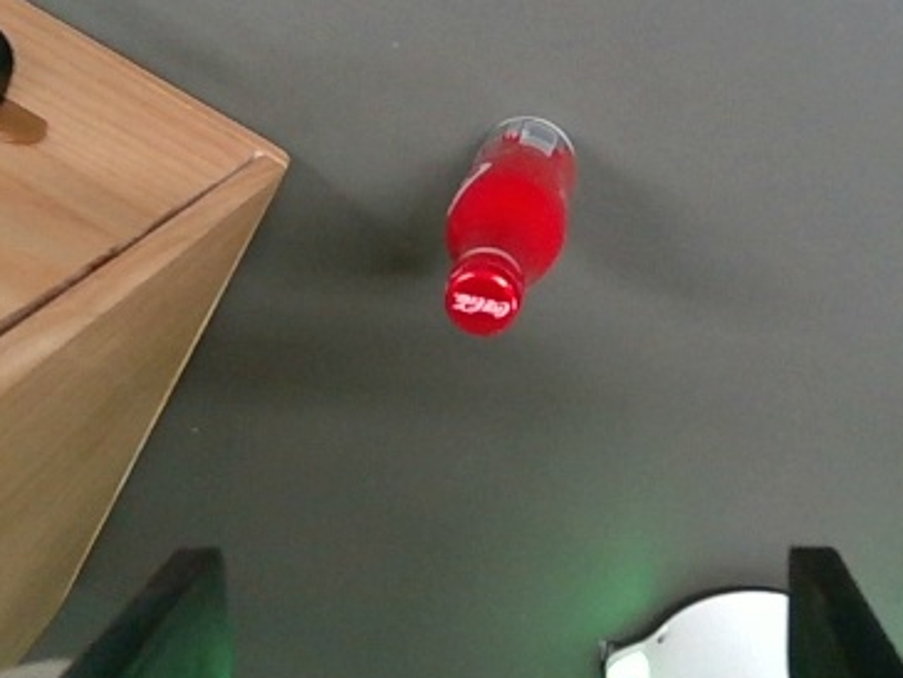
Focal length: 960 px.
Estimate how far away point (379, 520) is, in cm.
60.5
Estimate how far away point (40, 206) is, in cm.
35.0
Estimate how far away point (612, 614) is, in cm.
62.3
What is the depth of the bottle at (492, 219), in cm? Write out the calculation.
Actual size ≈ 4.9 cm
Endpoints: (453, 200), (557, 252)
Size in pixels = √((557 − 453)² + (252 − 200)²) = 116 px
Distance = focal length × actual size ÷ size in pixels = 960 × 4.9 ÷ 116 = 40.6 cm
